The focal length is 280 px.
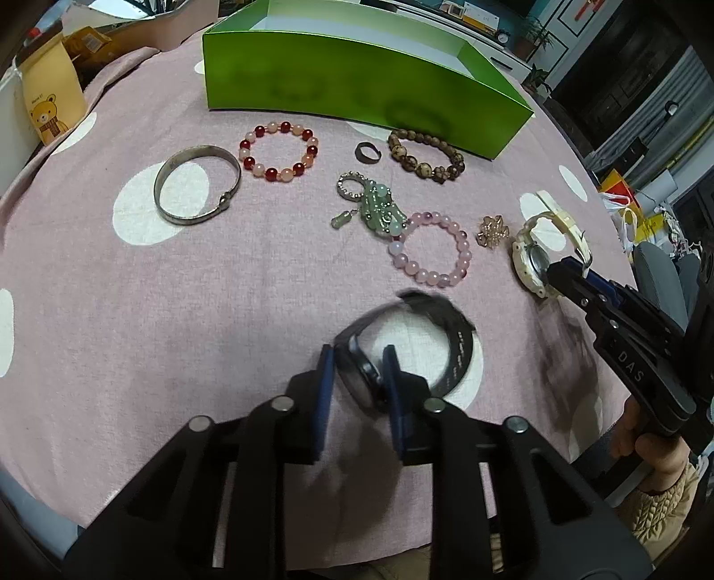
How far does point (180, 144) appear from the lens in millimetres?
153

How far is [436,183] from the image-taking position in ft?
0.645

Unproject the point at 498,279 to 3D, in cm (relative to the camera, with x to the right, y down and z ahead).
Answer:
(10.1, -0.2, 17.7)

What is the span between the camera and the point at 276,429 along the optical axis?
6.6cm

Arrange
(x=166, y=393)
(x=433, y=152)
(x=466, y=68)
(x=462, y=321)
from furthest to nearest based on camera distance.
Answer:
1. (x=466, y=68)
2. (x=433, y=152)
3. (x=462, y=321)
4. (x=166, y=393)

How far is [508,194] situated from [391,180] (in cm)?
12.7

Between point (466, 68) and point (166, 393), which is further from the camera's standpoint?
point (466, 68)

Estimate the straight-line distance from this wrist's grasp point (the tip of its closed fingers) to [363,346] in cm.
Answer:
0.7

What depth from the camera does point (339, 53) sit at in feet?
0.457

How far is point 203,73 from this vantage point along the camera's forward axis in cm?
19.1

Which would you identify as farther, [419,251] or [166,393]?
[419,251]

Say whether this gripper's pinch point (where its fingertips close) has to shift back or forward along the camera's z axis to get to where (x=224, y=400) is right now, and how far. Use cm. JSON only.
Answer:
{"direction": "back", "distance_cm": 2.3}

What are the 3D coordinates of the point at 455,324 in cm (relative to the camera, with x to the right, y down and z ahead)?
(5.4, 2.3, 14.3)

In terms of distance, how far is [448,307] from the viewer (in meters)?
0.145

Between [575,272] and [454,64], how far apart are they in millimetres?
338

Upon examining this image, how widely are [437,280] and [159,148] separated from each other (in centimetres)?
21.8

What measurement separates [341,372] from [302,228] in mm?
82

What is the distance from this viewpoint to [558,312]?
185mm

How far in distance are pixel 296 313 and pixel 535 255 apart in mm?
177

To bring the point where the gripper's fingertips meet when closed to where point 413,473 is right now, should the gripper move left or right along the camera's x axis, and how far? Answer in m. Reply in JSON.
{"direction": "right", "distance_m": 0.030}

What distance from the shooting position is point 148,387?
0.320ft

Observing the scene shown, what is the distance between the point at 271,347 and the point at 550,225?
27.7cm

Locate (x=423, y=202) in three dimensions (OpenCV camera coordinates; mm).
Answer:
(47, -56, 184)

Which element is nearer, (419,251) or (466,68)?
(419,251)

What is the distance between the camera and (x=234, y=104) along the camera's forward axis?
0.171 metres

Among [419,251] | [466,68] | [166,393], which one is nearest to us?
[166,393]

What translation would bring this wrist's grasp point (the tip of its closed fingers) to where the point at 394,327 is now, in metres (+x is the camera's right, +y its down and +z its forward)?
(0.020, -0.011, 0.013)
